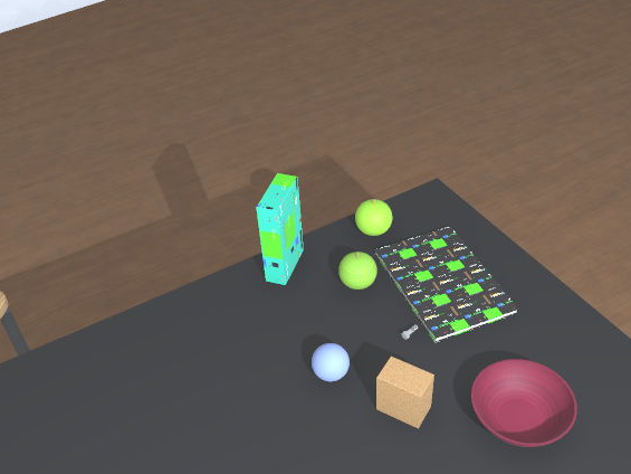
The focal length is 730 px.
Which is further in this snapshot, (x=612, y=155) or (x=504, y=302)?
(x=612, y=155)

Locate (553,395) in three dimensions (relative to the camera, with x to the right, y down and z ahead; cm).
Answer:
(34.1, 22.6, 104.0)

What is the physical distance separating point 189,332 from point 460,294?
448mm

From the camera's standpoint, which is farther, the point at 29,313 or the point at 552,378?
the point at 29,313

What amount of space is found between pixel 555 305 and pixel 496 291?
0.320 feet

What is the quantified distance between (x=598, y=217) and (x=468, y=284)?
4.506 ft

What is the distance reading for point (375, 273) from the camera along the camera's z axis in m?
1.220

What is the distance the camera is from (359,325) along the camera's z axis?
1.181 metres

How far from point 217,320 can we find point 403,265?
331 millimetres

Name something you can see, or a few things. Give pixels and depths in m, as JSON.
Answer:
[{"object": "ball", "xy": [330, 362], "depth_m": 1.065}, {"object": "box", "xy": [280, 228], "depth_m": 1.176}, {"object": "book", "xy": [445, 283], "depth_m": 1.228}, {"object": "bowl", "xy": [524, 403], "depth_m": 1.051}]

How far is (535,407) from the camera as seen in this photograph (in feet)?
3.427

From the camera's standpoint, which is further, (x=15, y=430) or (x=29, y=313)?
(x=29, y=313)

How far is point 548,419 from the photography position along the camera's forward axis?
1.026 meters

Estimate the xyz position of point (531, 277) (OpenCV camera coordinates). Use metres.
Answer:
(0.367, 0.070, 1.241)

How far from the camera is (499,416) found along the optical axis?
103.7 cm

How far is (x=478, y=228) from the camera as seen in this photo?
134.0cm

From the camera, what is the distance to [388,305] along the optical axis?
3.970 feet

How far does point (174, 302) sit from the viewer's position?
1239 mm
